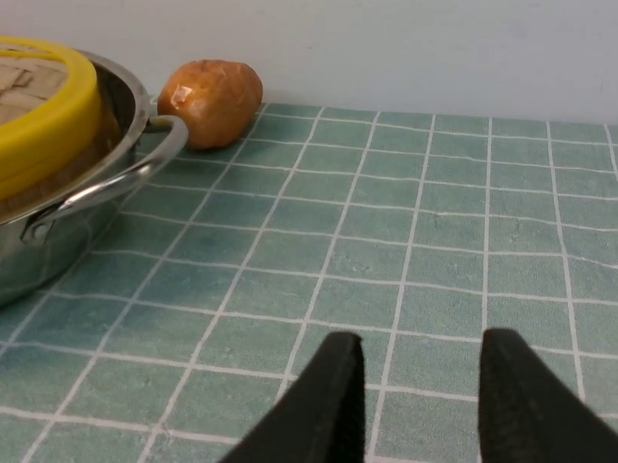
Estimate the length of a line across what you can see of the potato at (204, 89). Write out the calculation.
Actual span ≈ 5.9 cm
Opposite edges: (183, 65), (241, 132)
Span in pixels = √((241 − 183)² + (132 − 65)²) = 89 px
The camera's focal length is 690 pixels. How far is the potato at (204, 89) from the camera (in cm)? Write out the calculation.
Distance from the camera = focal length × actual span ÷ span in pixels = 690 × 5.9 ÷ 89 = 45.7 cm
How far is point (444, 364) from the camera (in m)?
0.320
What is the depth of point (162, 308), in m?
0.349
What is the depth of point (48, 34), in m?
0.569
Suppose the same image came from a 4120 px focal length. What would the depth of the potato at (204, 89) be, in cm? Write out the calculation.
Distance from the camera = focal length × actual span ÷ span in pixels = 4120 × 5.9 ÷ 89 = 273.1 cm
